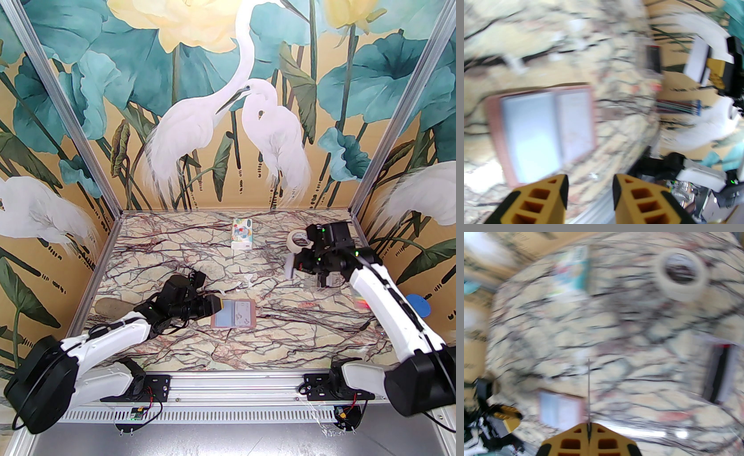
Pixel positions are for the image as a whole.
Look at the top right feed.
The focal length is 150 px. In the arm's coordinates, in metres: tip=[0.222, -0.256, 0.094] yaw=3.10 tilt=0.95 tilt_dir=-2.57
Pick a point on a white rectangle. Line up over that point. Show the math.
White rectangle: pixel (697, 58)
Going straight down, the gripper lands at: (528, 152)
Error right in the image ≈ 0.197 m
Error up in the image ≈ 0.136 m
Image right, in the arm's axes = (cos(yaw), sin(yaw)) = (cos(3.10), sin(3.10)) = (-0.999, 0.042)
Image up, in the arm's axes = (-sin(yaw), cos(yaw)) = (-0.042, -0.999)
Move = error right · image right + error up · image up = 0.197 · (-0.999, 0.042) + 0.136 · (-0.042, -0.999) = (-0.203, -0.128) m
Target = tip + move = (0.222, -0.256) + (-0.203, -0.128) = (0.019, -0.384) m
Length of the move = √((-0.203)² + (-0.128)²) = 0.240 m
Lined up already (within 0.02 m)? 0.240 ≥ 0.02, so no
